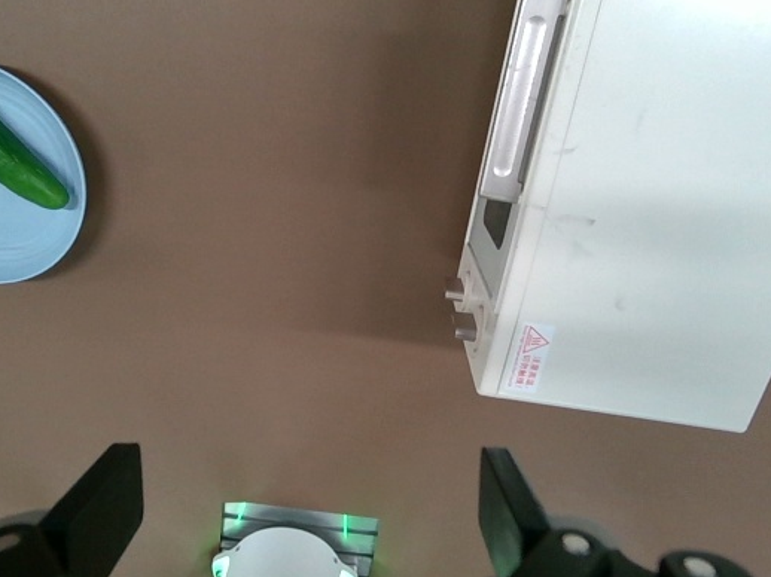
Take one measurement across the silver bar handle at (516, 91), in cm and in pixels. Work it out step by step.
Actual size ~ 2.4 cm
Edge pixels: (500, 88), (538, 97)
Apparent size = sqrt((538 - 500)**2 + (97 - 88)**2) = 39 px
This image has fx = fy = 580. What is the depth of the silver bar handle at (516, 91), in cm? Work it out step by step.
Depth = focal length * actual size / apparent size = 580 * 2.4 / 39 = 35.7 cm
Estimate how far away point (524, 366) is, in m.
0.404
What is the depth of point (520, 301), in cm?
38.7
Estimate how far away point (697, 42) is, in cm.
32.7
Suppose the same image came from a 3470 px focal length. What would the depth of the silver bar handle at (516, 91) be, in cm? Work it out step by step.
Depth = focal length * actual size / apparent size = 3470 * 2.4 / 39 = 213.5 cm
